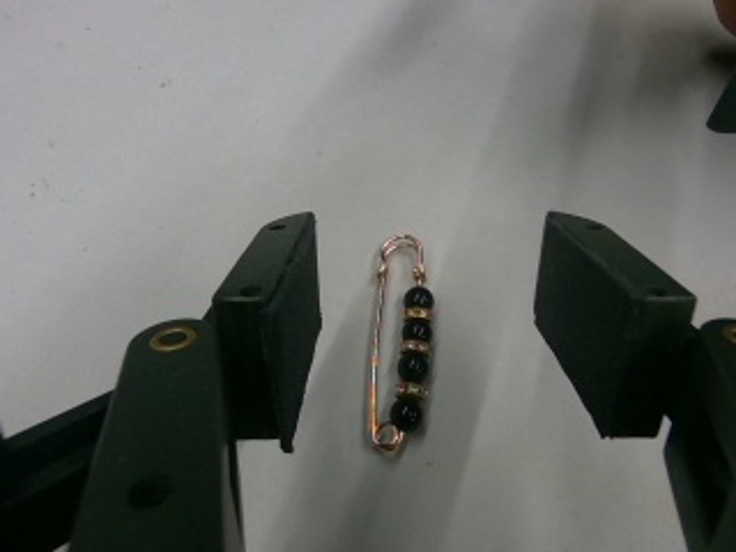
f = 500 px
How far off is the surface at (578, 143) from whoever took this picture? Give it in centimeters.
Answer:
~16.7 cm
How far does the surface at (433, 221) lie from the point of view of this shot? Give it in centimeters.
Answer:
~14.4 cm
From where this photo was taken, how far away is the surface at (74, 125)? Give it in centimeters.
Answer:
~14.7 cm
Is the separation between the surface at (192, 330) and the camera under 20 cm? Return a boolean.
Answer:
true
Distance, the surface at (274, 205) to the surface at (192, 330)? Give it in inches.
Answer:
~3.0 in
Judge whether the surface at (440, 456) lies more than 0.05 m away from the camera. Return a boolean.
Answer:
true
